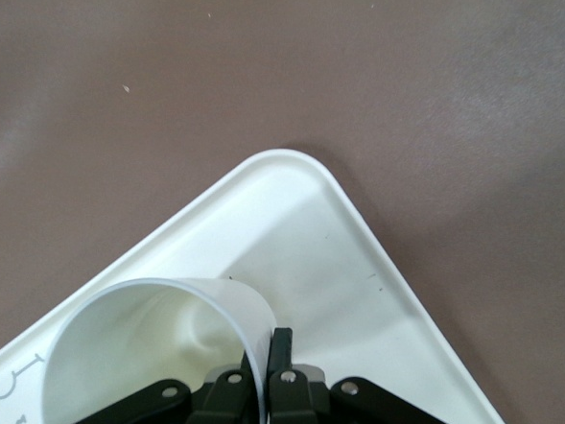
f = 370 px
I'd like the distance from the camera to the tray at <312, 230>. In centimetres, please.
19.8
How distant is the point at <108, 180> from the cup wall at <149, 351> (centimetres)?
11.0
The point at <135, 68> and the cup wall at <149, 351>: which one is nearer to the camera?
cup wall at <149, 351>
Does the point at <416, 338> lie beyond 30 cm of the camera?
No.
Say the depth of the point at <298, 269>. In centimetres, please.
20.1
